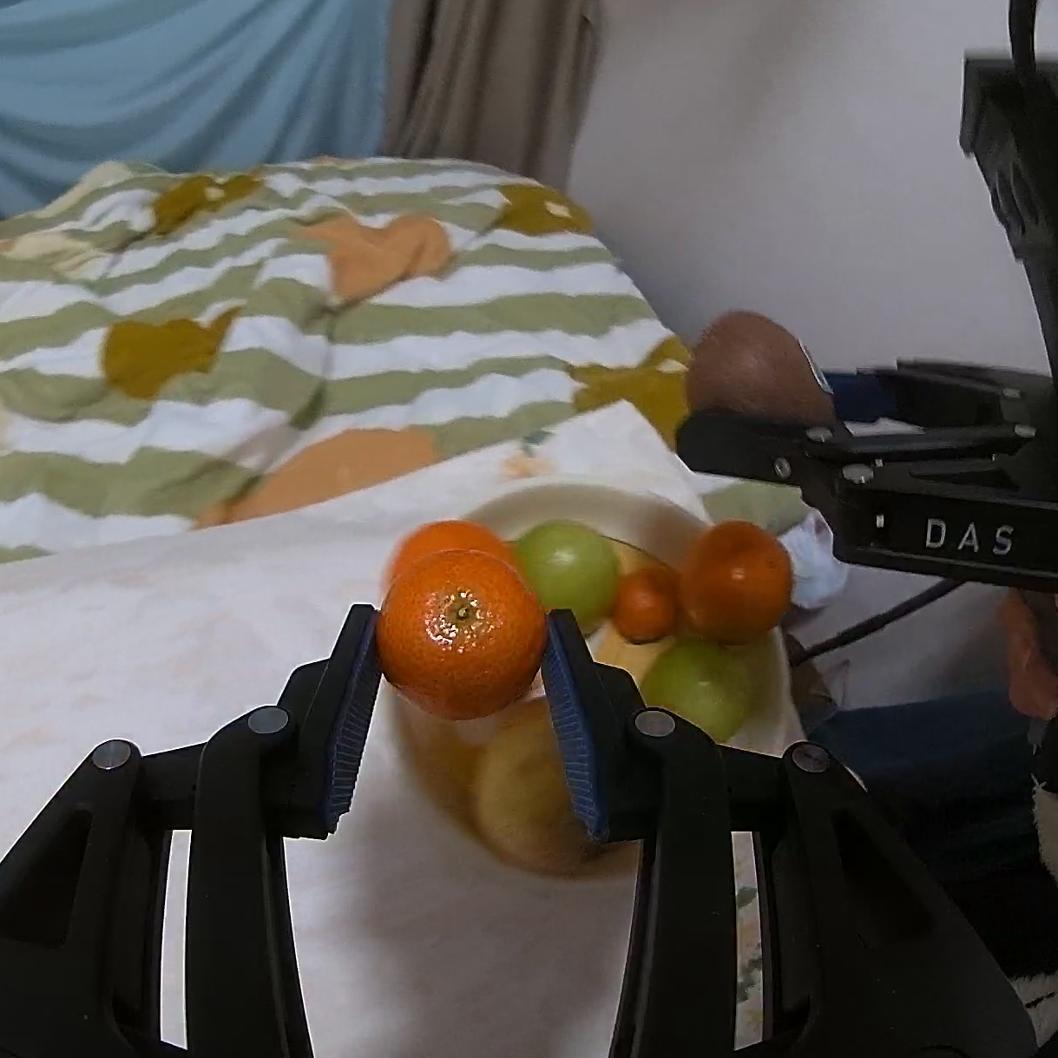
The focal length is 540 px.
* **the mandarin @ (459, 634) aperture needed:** 1.3 inches.
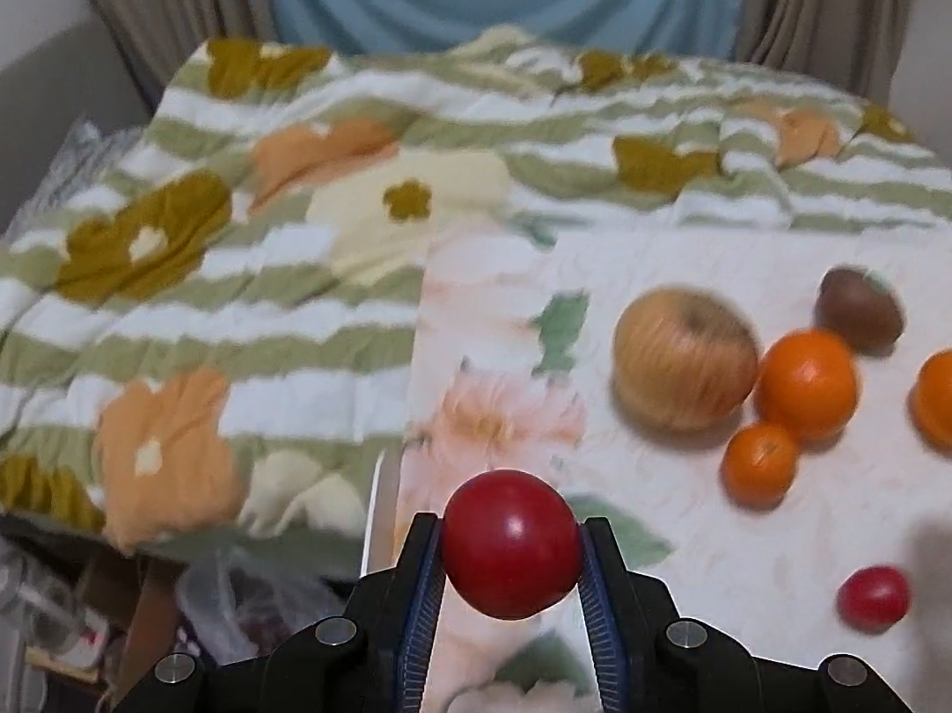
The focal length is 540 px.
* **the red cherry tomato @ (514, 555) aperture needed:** 1.1 inches.
